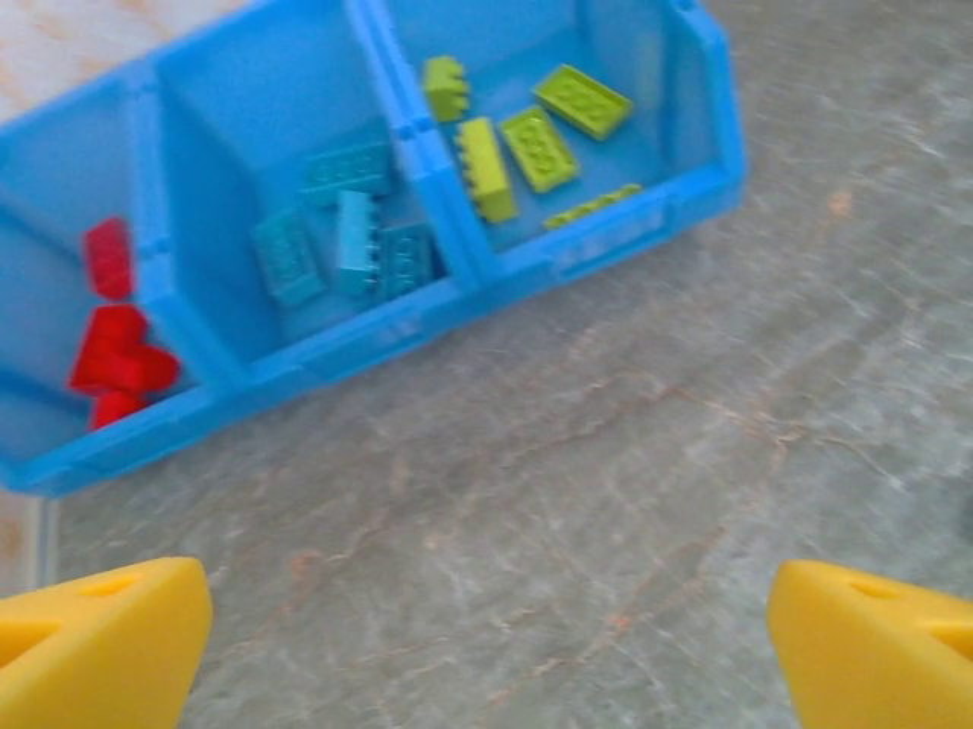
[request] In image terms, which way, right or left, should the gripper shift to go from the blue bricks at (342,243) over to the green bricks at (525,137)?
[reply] right
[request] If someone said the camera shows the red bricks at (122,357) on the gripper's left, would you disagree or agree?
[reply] agree
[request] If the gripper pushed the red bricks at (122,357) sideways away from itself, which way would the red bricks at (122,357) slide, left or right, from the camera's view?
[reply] left
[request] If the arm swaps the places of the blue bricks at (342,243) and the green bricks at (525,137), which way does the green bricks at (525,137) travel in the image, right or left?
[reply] left
